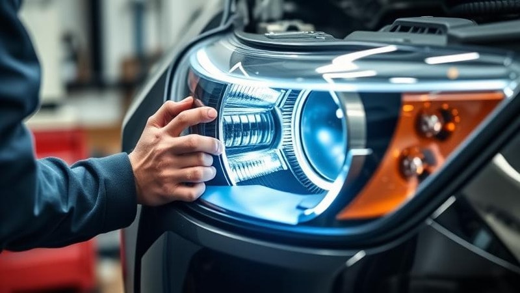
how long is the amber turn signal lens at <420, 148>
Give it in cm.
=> 24 centimeters end to end.
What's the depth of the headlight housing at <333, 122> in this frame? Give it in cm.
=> I'd say 135 centimeters.
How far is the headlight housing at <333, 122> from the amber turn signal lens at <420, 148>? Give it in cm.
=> That's roughly 13 centimeters.
